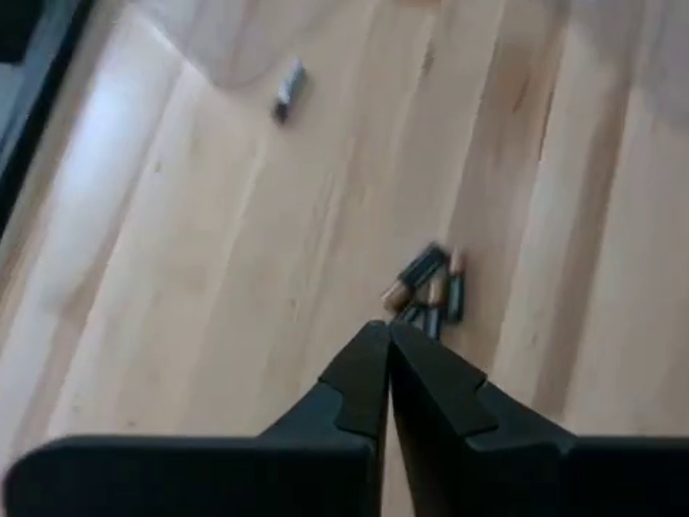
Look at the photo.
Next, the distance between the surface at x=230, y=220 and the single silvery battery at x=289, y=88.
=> around 105 mm
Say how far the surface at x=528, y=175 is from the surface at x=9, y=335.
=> around 380 mm
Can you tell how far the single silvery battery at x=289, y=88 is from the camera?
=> around 337 mm
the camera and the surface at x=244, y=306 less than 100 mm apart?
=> no
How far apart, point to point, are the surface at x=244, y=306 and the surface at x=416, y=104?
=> around 179 mm
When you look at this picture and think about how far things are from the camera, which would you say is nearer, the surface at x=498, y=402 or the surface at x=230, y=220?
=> the surface at x=498, y=402
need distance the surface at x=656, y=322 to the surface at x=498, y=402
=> around 248 mm
